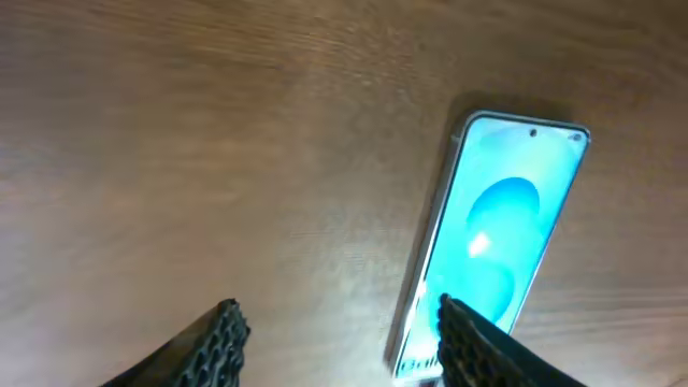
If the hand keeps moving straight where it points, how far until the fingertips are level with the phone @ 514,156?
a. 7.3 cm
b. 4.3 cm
a
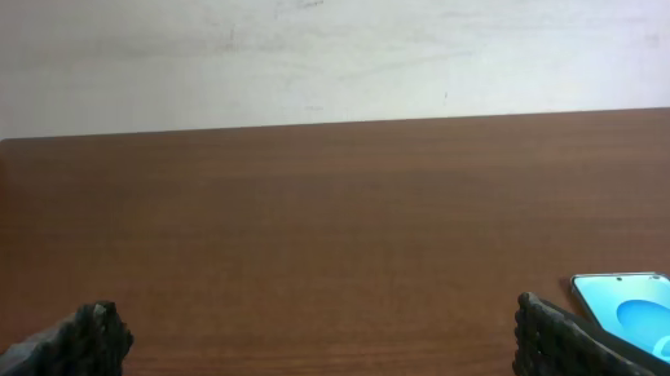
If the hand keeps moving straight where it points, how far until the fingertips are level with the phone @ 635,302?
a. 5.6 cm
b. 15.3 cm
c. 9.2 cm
b
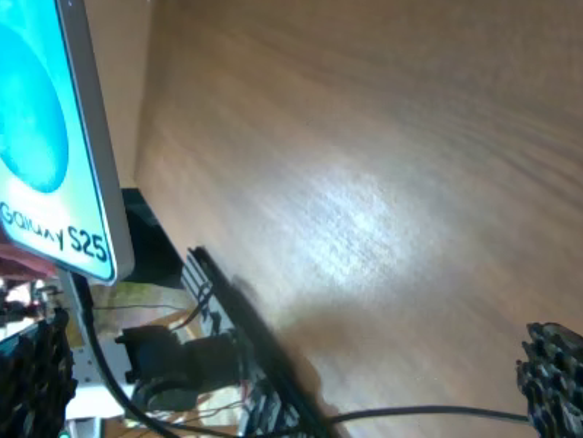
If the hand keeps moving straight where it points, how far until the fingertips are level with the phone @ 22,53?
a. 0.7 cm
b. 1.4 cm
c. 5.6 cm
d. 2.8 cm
c
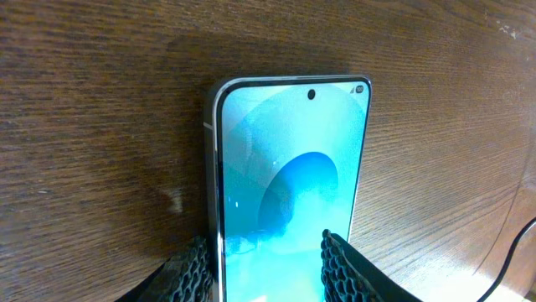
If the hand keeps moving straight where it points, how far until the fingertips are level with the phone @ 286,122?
1.3 cm
